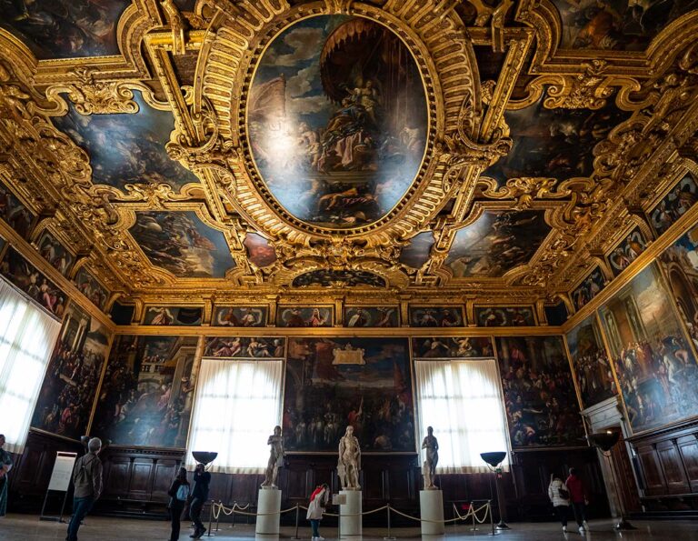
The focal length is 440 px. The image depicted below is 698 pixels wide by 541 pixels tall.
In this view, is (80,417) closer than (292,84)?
No

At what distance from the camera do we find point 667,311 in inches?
428

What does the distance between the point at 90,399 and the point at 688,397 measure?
55.9 feet

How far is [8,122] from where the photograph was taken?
31.9ft

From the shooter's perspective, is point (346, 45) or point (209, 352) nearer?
point (346, 45)

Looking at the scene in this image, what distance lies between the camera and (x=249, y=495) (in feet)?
45.0

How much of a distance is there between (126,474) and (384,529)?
27.1 feet

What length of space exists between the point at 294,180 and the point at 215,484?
966cm

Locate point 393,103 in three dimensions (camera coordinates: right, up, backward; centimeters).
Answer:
(94, 356, -945)

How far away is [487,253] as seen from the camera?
575 inches

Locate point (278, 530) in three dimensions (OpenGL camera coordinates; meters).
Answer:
(-1.56, -5.75, -9.82)

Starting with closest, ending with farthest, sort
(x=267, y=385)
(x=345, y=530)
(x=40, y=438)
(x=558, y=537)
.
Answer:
(x=558, y=537)
(x=345, y=530)
(x=40, y=438)
(x=267, y=385)

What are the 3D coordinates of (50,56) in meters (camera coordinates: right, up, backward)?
(-5.75, 4.11, -8.55)

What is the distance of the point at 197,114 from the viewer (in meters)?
9.41

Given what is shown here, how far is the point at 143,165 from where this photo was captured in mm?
11078

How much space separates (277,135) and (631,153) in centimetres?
837

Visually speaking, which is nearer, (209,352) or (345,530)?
(345,530)

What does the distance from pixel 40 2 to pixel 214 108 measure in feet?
10.7

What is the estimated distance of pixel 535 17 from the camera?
778 centimetres

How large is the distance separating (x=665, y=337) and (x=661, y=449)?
2.89 meters

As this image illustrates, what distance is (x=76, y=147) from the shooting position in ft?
34.5

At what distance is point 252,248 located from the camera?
565 inches

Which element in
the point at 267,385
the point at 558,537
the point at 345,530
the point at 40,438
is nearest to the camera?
the point at 558,537
